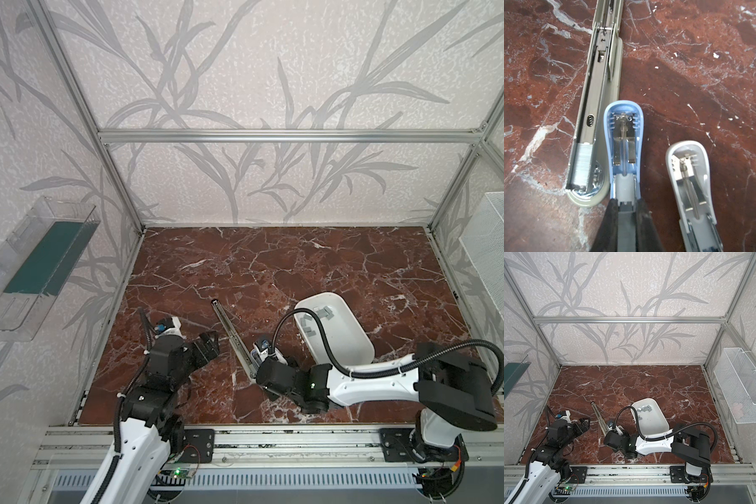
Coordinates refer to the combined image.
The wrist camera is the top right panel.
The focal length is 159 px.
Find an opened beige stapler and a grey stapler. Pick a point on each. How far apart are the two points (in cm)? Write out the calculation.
Opened beige stapler: pixel (600, 71), depth ≈ 13.5 cm
Grey stapler: pixel (690, 180), depth ≈ 11.6 cm
Gap across the image ≈ 10.5 cm
Depth gap = 13.5 − 11.6 = 1.9 cm
Total distance = √(gap across the image² + depth gap²) = √(10.5² + 1.9²) = 10.7 cm
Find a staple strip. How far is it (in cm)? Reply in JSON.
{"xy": [581, 164], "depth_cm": 11.2}
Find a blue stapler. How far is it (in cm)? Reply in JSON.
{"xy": [623, 144], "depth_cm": 11.9}
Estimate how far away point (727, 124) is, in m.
0.148
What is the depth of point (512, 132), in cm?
14.9
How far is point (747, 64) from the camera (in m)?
0.165
